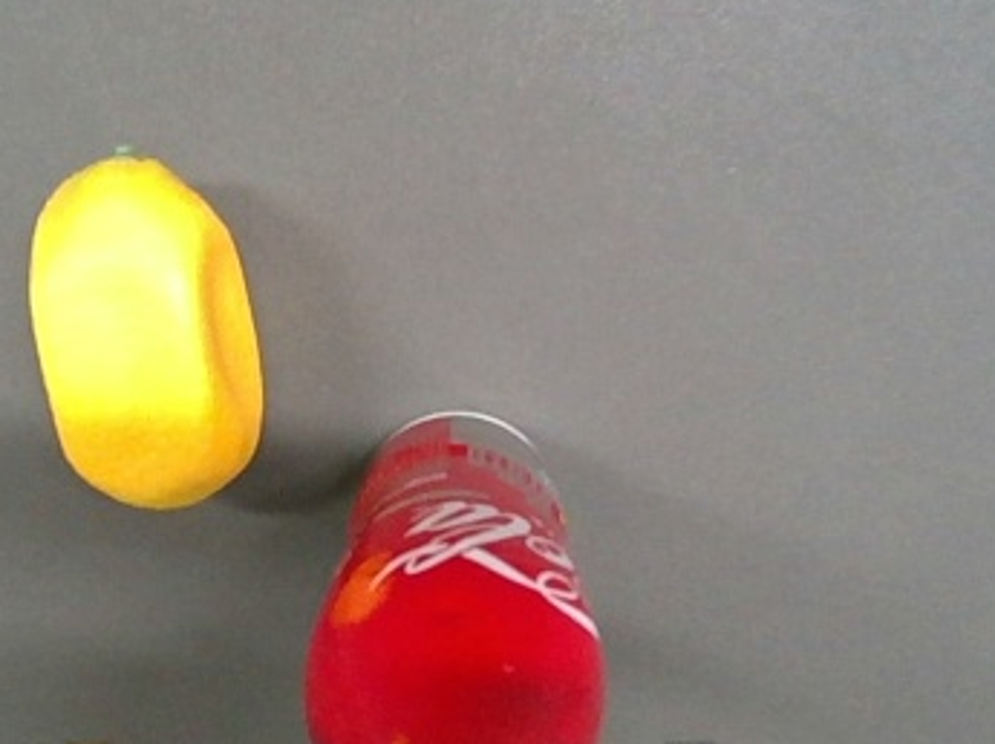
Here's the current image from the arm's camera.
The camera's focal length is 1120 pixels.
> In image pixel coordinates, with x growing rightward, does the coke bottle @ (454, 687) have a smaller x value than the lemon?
no
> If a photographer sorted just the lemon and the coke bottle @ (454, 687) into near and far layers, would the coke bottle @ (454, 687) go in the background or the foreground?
the foreground
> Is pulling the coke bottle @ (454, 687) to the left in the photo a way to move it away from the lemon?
no
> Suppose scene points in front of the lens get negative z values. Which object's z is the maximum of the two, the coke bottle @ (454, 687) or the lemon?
the coke bottle
